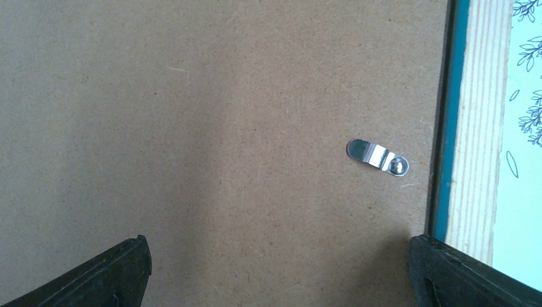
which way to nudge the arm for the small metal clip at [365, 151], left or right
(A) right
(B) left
(A) right

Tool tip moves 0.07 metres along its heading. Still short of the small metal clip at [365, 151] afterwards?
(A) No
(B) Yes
(A) No

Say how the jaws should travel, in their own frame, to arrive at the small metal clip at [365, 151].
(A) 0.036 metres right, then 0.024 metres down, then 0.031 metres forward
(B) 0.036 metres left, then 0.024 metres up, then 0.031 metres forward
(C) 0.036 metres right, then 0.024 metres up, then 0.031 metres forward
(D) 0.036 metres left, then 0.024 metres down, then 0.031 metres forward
(C) 0.036 metres right, then 0.024 metres up, then 0.031 metres forward

